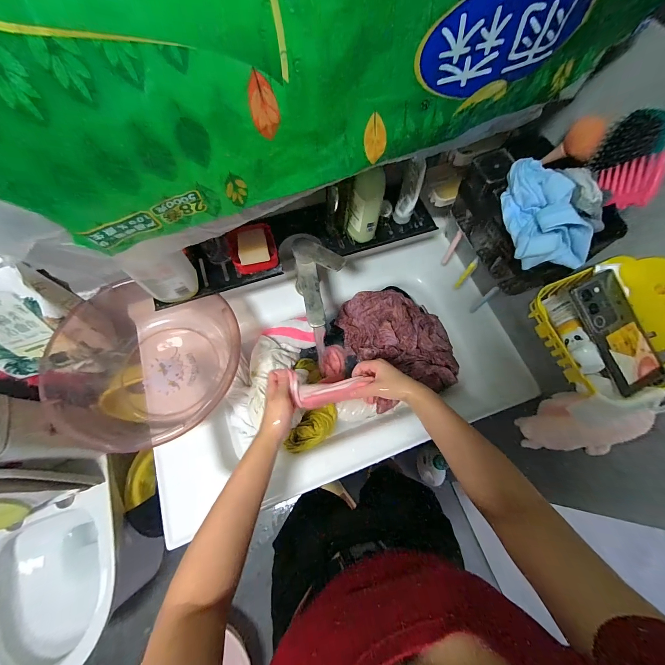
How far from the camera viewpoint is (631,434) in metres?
0.478

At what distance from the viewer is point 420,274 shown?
75.4 centimetres

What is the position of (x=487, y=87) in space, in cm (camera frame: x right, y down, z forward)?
(16.1, -25.5, 30.7)

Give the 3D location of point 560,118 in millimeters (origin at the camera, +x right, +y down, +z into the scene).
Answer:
(345, -324, 447)

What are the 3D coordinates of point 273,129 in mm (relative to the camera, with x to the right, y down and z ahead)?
(-53, -183, 266)

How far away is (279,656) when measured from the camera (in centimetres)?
26.5

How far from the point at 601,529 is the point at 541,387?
3.823 feet

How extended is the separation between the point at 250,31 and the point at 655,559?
80.72 inches

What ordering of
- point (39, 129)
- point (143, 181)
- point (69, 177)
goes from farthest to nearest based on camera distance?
point (143, 181), point (69, 177), point (39, 129)

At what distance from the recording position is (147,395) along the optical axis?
62.1 centimetres

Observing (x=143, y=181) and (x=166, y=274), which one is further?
(x=166, y=274)

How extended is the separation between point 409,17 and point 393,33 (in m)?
0.016

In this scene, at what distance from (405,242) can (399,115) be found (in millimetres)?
494

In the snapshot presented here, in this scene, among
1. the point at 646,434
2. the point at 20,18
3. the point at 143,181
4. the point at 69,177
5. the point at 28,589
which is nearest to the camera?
the point at 20,18

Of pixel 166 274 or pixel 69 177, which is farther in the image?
pixel 166 274

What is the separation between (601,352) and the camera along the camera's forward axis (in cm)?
40.6

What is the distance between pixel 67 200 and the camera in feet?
0.797

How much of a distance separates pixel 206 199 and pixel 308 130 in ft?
0.406

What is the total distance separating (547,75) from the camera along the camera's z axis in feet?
1.063

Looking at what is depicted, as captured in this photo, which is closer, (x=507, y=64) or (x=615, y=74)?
(x=507, y=64)

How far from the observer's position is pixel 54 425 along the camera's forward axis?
77.3 centimetres

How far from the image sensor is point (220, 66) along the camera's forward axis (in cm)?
21.7

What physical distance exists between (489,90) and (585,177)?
18.9cm
